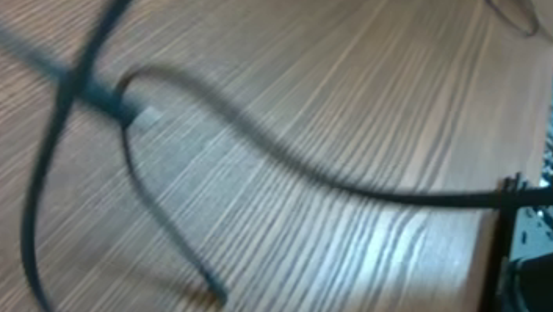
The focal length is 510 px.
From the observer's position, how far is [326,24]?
461mm

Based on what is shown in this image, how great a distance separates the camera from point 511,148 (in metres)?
0.56

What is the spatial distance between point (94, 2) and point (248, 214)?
16.1 centimetres

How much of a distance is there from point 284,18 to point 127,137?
18.5 centimetres

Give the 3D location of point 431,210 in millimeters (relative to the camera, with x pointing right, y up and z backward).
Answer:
(138, -48, -435)

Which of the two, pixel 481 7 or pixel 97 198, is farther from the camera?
pixel 481 7

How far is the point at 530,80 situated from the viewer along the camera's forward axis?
0.67 meters

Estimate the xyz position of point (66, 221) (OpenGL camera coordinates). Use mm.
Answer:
(-105, -34, -273)

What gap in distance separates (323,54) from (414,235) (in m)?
0.17

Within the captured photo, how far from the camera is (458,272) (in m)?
0.42

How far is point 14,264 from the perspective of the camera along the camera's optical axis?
25.3 centimetres

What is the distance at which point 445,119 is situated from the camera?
1.669ft

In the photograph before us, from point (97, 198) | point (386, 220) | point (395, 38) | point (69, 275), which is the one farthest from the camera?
point (395, 38)

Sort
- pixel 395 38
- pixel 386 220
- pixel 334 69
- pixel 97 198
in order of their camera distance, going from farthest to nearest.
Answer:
pixel 395 38 → pixel 334 69 → pixel 386 220 → pixel 97 198

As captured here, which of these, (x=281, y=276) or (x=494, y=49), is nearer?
(x=281, y=276)

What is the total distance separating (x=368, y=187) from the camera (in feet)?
1.33

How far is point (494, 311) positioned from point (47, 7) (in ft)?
1.26

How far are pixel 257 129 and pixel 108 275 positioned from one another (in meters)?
0.14

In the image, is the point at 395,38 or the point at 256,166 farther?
the point at 395,38

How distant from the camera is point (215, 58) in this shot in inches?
14.70

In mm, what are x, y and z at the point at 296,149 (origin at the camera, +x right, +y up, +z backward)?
(16, 4, -379)

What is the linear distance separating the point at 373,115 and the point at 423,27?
175mm

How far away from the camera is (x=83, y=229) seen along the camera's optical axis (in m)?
0.28
